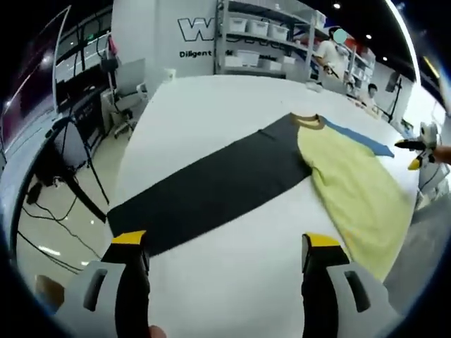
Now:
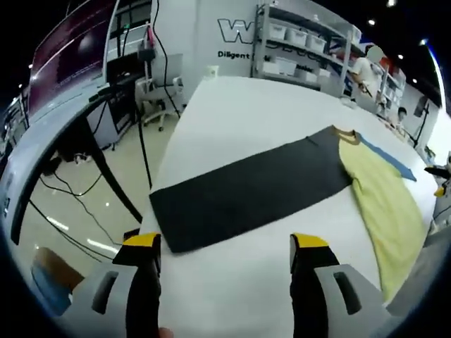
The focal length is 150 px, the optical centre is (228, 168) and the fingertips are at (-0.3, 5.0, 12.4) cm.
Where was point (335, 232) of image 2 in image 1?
[296, 229]
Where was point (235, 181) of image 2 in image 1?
[185, 186]
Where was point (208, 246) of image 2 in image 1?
[170, 249]
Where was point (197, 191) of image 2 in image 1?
[149, 201]
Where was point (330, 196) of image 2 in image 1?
[287, 190]
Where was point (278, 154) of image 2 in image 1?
[227, 153]
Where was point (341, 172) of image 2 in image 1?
[298, 163]
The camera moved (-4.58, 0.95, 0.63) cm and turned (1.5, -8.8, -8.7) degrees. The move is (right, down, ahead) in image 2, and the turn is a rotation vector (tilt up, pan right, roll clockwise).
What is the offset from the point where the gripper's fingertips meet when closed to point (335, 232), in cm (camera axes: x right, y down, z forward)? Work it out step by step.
In image 1: (296, 229)
Lens distortion: too large to triangulate
Depth ≈ 14.5 cm
Right of the camera ≈ 13.9 cm
Down from the camera ≈ 8.4 cm
From the fingertips = (right, down, depth) - fingertips = (13.9, 8.4, 14.5) - (-0.3, 5.0, 12.4) = (14.2, 3.4, 2.1) cm
Would the fingertips close on that exact spot? no
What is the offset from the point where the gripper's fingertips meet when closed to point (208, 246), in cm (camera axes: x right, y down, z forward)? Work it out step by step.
In image 1: (170, 249)
Lens distortion: too large to triangulate
Depth ≈ 13.8 cm
Right of the camera ≈ -2.1 cm
Down from the camera ≈ 7.9 cm
From the fingertips = (right, down, depth) - fingertips = (-2.1, 7.9, 13.8) - (-0.3, 5.0, 12.4) = (-1.8, 2.9, 1.4) cm
Would the fingertips close on that exact spot? no
